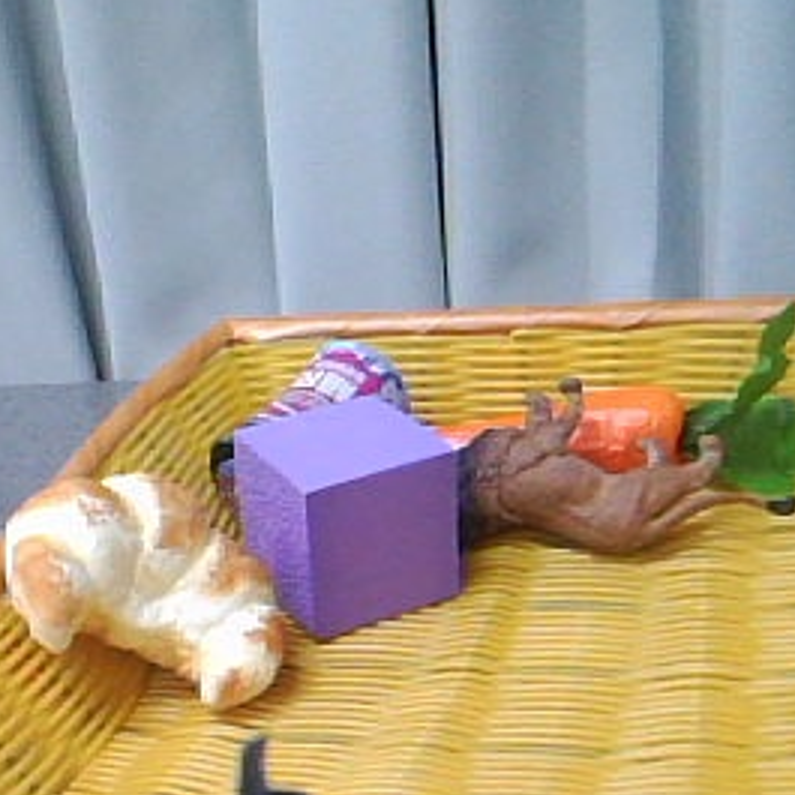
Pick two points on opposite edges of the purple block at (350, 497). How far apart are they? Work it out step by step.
Actual size ≈ 7.9 cm
Endpoints: (328, 405), (379, 618)
Size in pixels = √((379 - 328)² + (618 - 405)²) = 219 px
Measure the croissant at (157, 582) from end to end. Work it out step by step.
Actual size ≈ 9.5 cm
Endpoints: (8, 530), (285, 627)
Size in pixels = √((285 - 8)² + (627 - 530)²) = 293 px
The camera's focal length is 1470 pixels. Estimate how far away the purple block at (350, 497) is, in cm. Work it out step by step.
Distance = focal length · actual size / size in pixels = 1470 · 7.9 / 219 = 53.0 cm
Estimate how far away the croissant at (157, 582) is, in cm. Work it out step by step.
Distance = focal length · actual size / size in pixels = 1470 · 9.5 / 293 = 47.7 cm
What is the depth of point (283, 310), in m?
0.773
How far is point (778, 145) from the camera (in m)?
0.677
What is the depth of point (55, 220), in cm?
78.2
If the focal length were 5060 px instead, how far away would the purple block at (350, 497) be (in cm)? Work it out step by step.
Distance = focal length · actual size / size in pixels = 5060 · 7.9 / 219 = 182.5 cm
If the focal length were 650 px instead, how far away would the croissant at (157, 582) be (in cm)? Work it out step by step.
Distance = focal length · actual size / size in pixels = 650 · 9.5 / 293 = 21.1 cm
